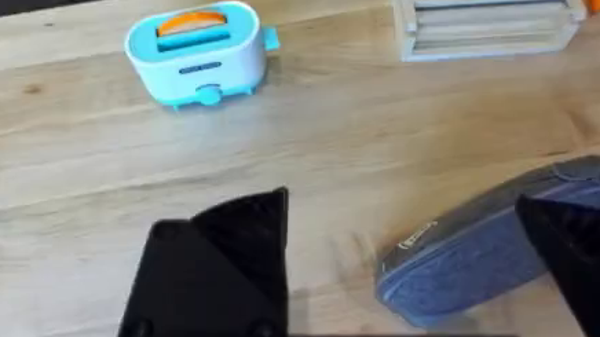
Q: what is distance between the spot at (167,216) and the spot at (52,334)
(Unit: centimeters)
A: That's roughly 15.2 centimeters.
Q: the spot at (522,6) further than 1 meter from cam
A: no
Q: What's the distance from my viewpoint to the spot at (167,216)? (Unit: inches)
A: 20.4 inches.
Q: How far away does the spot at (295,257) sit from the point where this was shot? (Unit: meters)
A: Close to 0.493 meters.
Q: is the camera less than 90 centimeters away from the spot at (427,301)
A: yes
